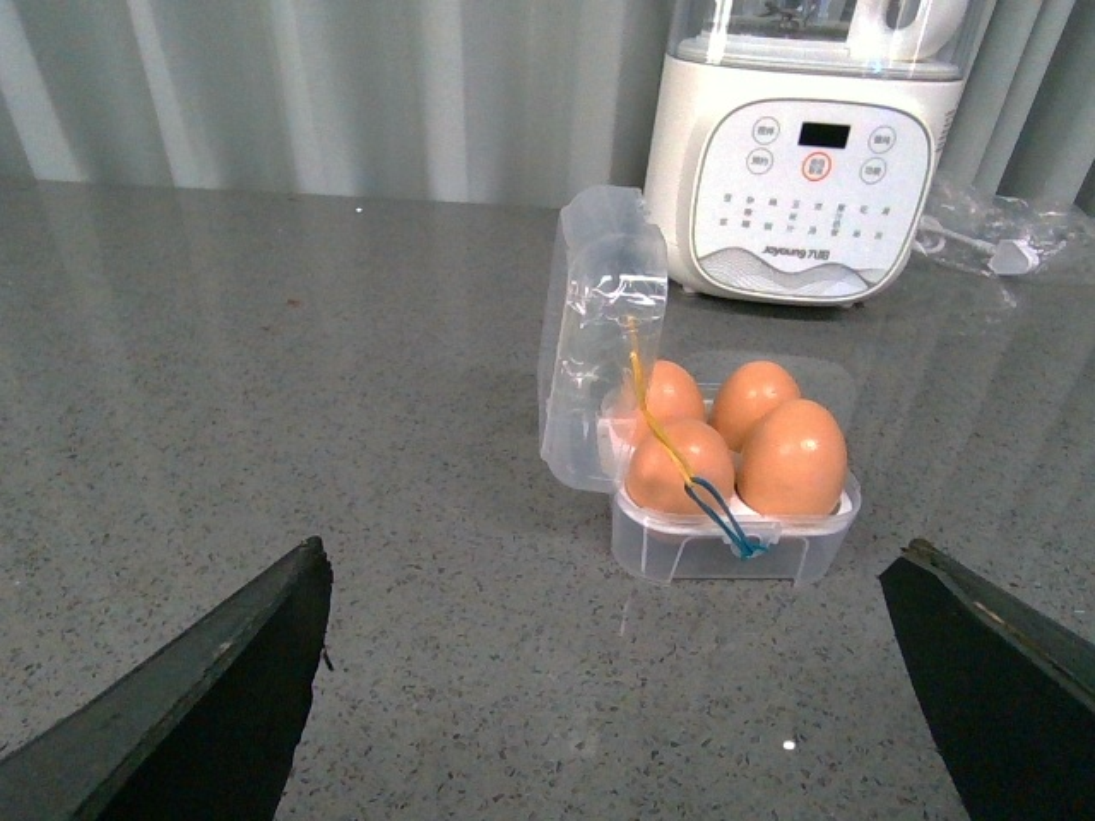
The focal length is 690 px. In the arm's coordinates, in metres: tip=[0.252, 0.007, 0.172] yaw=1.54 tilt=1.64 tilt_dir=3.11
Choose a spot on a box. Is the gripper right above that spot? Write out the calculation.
Box: at (736, 544)
Where the gripper would land: below the image
Gap right in the image ≈ 0.067 m
Gap up in the image ≈ 0.131 m
Image right, in the arm's axes = (cos(yaw), sin(yaw)) = (cos(1.54), sin(1.54)) = (0.031, 1.000)
Image up, in the arm's axes = (-sin(yaw), cos(yaw)) = (-1.000, 0.031)
Move = gap right · image right + gap up · image up = 0.067 · (0.031, 1.000) + 0.131 · (-1.000, 0.031) = (-0.129, 0.071) m
New position = tip + move = (0.252, 0.007) + (-0.129, 0.071) = (0.123, 0.078) m
Distance to move = √((-0.129)² + 0.071²) = 0.147 m
Lined up (within 0.02 m)? 0.147 ≥ 0.02, so no
